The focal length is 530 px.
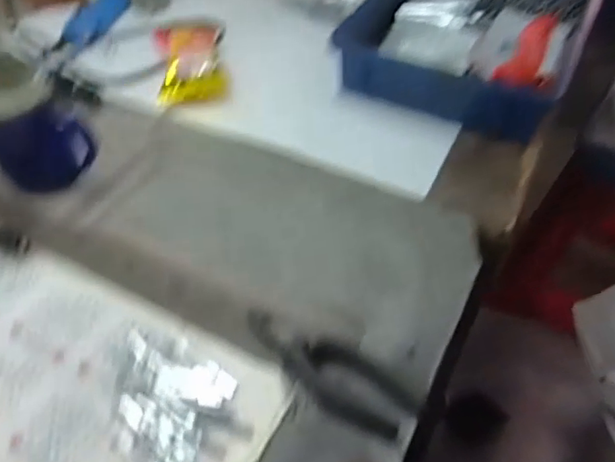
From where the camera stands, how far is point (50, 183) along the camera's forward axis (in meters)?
0.57

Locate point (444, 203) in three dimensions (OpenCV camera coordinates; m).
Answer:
(0.148, -0.030, 0.570)

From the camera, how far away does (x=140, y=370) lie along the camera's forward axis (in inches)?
16.95

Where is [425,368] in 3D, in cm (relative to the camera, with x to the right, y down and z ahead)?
(9.7, 11.3, 43.3)

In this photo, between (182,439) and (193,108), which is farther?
(193,108)

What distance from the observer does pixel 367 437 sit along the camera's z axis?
0.40 metres

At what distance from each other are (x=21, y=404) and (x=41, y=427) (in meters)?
0.03

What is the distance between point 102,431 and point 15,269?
0.21m

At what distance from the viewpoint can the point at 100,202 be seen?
57.6 cm

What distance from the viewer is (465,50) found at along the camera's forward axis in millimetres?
702

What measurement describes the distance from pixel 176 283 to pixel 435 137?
0.40 meters

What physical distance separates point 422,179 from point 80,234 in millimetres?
446

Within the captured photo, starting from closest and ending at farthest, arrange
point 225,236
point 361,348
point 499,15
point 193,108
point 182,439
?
1. point 182,439
2. point 361,348
3. point 225,236
4. point 193,108
5. point 499,15

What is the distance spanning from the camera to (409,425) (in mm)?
400

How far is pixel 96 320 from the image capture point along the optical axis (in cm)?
46.9

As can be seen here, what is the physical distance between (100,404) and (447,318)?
0.30 metres

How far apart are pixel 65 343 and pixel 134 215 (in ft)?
0.53

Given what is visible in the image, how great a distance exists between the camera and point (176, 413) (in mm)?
397

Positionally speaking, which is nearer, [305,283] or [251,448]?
[251,448]

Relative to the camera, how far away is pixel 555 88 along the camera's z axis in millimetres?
662

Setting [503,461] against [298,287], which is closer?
[298,287]

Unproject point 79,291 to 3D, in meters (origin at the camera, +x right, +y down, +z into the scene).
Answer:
(-0.214, 0.057, 0.493)

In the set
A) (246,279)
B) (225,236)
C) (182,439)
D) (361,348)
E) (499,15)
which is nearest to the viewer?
(182,439)
